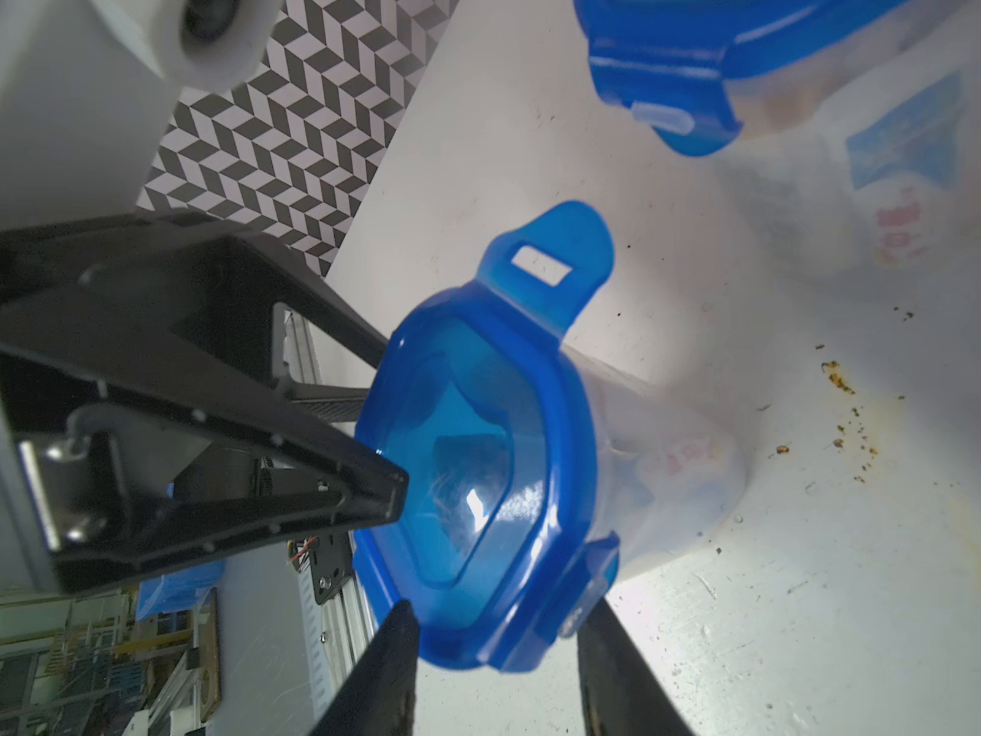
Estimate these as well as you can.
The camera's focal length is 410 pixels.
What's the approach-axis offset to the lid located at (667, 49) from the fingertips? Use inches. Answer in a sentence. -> Along the tool axis, the lid located at (667, 49) sits beyond the tool tip by 1.2 in.
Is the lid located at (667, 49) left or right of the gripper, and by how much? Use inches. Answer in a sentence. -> The TCP must translate sideways to align with the lid located at (667, 49), by 1.4 in to the right.
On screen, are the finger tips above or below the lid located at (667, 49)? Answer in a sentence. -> The finger tips appear below the lid located at (667, 49) in the shot.
